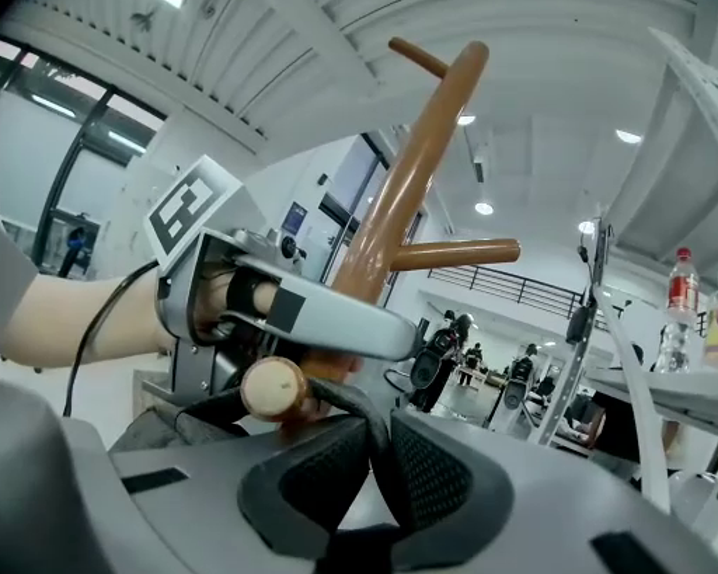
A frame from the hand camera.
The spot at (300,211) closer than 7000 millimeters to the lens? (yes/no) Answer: Yes
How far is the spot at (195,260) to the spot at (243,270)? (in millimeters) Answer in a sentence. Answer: The vector from the spot at (195,260) to the spot at (243,270) has a length of 26 millimeters.
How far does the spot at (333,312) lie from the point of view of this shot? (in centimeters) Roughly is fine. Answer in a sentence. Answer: Along the camera's viewing axis, the spot at (333,312) is 10 centimeters out.
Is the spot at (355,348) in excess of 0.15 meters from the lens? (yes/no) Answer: No
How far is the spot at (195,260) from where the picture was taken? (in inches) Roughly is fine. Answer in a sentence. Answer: The spot at (195,260) lies at roughly 4 inches from the camera.
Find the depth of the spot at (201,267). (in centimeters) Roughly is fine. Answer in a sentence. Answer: From the viewpoint of this photo, the spot at (201,267) is 11 centimeters away.
